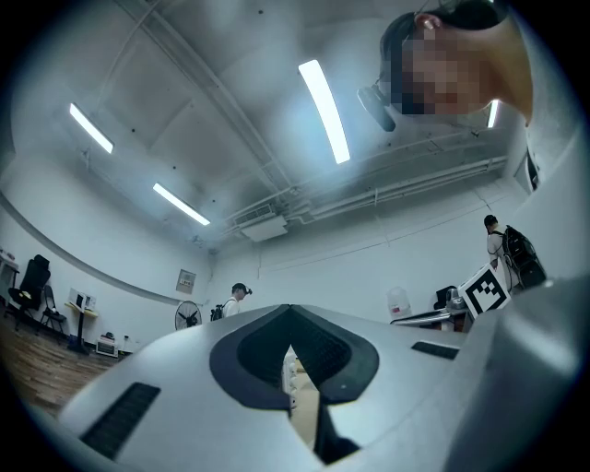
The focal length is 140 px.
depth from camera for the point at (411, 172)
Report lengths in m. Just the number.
2.44

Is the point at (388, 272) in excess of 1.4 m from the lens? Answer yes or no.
Yes.

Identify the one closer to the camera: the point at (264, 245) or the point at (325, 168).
point at (325, 168)

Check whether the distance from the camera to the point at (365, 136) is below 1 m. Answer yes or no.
No.

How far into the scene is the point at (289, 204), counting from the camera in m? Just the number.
2.81

